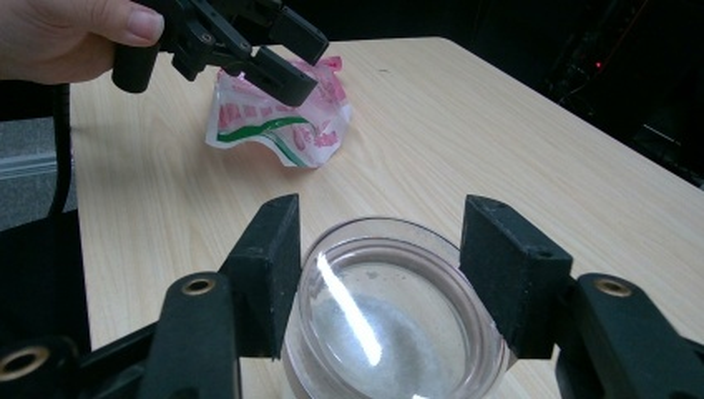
Q: Which is the far one, pixel (552,258) or pixel (17,316)?
A: pixel (17,316)
Q: Any idea how far pixel (161,220) is from pixel (344,158)? Give it in m.
A: 0.168
Q: Let me know how far beyond pixel (161,220) pixel (344,158) sits along the viewing direction. Give it in m.
A: 0.087
Q: Tell me the distance between pixel (540,206) and pixel (552,258). Give it in m.
A: 0.311
Q: depth from camera for pixel (354,197)
Give it in m.
A: 0.314
